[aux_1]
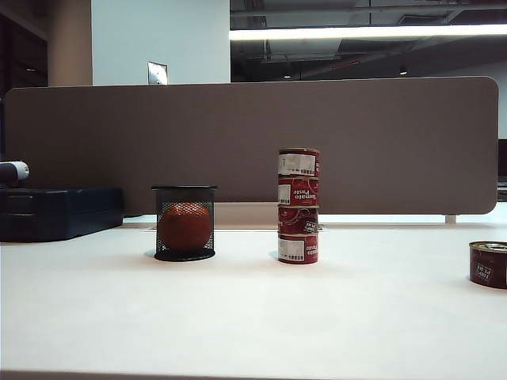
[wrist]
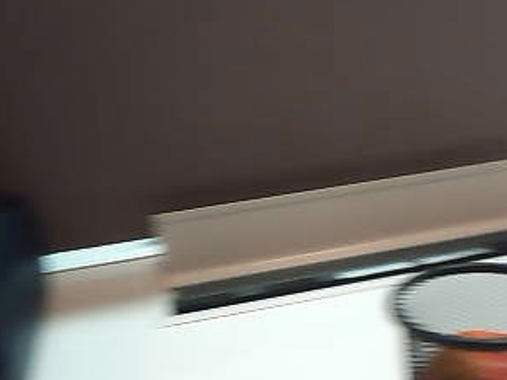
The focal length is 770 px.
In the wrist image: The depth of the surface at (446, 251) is 66.7 centimeters.
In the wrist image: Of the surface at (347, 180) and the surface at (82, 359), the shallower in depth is the surface at (82, 359).
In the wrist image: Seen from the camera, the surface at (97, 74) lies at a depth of 67.0 centimeters.
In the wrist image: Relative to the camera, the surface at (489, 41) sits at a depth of 71.4 centimeters.
